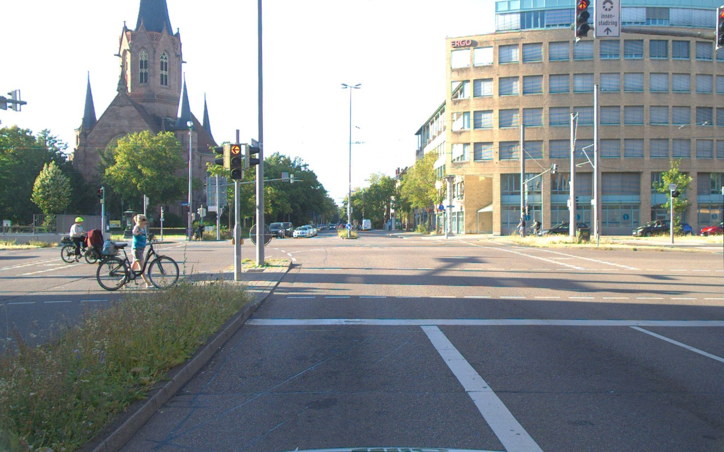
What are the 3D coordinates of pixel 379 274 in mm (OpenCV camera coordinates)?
(327, 1341, 16471)

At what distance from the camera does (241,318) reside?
8.87 meters

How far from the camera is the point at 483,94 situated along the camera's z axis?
7072 centimetres

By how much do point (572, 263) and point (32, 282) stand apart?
1605 cm

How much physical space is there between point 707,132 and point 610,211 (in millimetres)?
13959

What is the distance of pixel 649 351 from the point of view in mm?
7232

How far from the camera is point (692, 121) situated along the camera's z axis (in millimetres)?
68625

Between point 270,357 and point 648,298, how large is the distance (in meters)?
8.24

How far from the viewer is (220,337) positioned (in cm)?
726

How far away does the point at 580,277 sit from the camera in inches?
621

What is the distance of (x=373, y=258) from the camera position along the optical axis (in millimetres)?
22048

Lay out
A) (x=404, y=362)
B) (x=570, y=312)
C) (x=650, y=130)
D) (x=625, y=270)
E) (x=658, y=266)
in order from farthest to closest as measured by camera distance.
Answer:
(x=650, y=130)
(x=658, y=266)
(x=625, y=270)
(x=570, y=312)
(x=404, y=362)

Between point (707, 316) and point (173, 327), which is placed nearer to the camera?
point (173, 327)

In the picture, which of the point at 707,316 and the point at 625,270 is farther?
the point at 625,270

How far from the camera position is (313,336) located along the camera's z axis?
26.4 feet

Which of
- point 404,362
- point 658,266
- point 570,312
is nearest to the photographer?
point 404,362

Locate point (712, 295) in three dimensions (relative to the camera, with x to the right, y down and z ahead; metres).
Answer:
(7.10, 1.44, 12.56)

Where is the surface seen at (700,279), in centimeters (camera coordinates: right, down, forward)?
(855, 141, 1564)

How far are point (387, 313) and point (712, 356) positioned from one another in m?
4.66

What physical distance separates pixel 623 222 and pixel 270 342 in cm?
6824

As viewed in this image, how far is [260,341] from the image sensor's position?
25.7 feet

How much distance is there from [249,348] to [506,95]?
66519 millimetres

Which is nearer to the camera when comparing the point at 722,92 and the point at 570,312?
the point at 570,312
